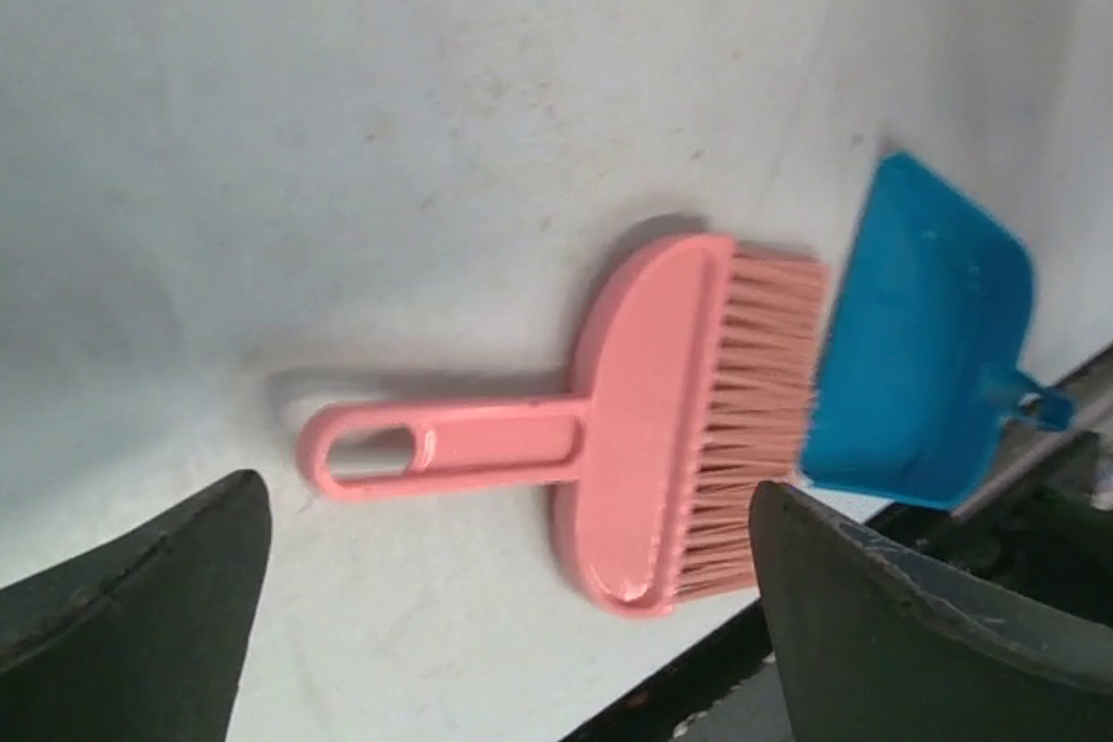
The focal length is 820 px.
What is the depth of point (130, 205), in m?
0.152
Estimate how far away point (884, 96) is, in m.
0.295
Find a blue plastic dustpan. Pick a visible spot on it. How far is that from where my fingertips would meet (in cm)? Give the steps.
Where the fingertips would meet: at (509, 501), depth: about 14.9 cm
Blue plastic dustpan: at (926, 386), depth: about 35.5 cm
Ahead = object depth - fingertip depth = 35.5 - 14.9 = 20.6 cm
Right of the fingertips: about 17.9 cm
Down from the fingertips: about -2.5 cm
Total distance = sqrt(ahead^2 + right^2 + down^2) = sqrt(20.6^2 + 17.9^2 + (-2.5)^2) = 27.4 cm
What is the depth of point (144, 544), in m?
0.108
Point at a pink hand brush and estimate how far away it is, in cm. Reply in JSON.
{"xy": [684, 414], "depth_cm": 24.9}
